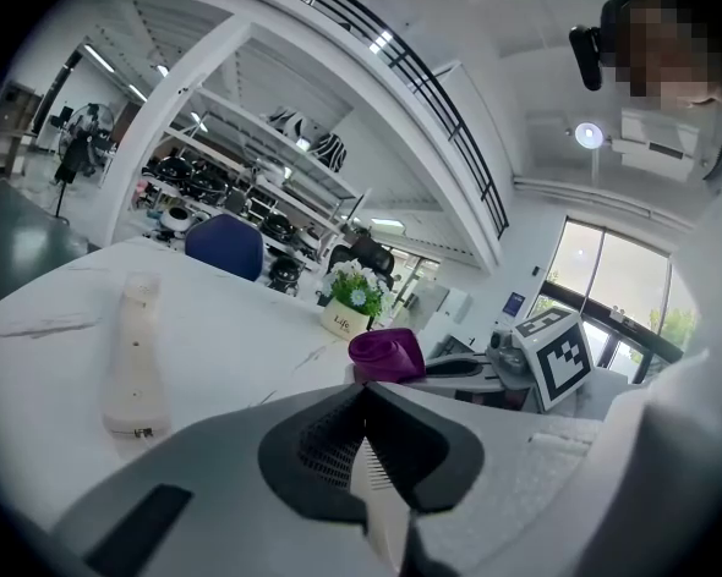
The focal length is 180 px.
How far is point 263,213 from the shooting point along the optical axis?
5.124 meters

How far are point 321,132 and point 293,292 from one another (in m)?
2.639

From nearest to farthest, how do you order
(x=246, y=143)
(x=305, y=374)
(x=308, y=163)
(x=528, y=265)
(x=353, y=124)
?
(x=305, y=374) → (x=308, y=163) → (x=353, y=124) → (x=528, y=265) → (x=246, y=143)

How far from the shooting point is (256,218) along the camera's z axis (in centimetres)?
496.2

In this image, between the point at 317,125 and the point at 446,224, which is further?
the point at 446,224

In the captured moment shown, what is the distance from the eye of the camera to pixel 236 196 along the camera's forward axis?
133.93 inches

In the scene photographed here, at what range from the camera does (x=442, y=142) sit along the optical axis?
170.9 centimetres

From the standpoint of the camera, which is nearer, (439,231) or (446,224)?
(446,224)

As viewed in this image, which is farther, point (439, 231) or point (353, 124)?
point (439, 231)

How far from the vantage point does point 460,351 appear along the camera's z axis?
3246 mm

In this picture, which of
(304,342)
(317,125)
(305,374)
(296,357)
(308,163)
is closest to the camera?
(305,374)

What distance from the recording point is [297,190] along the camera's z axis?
5.518 metres

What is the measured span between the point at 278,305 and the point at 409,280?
4592mm

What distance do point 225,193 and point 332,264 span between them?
1.315 metres

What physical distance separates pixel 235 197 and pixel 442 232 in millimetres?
4601

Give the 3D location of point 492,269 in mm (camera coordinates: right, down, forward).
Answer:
(2770, -403, 3403)

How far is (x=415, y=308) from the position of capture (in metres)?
4.131

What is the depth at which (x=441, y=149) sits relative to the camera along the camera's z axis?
1746mm

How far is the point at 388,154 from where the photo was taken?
2316mm

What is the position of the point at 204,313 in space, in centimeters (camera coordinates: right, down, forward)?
(-24.6, 3.9, 24.2)

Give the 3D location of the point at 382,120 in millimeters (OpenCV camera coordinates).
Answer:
(209, -1694, 1474)

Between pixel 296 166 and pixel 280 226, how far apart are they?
0.793 metres

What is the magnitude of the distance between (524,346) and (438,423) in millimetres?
148
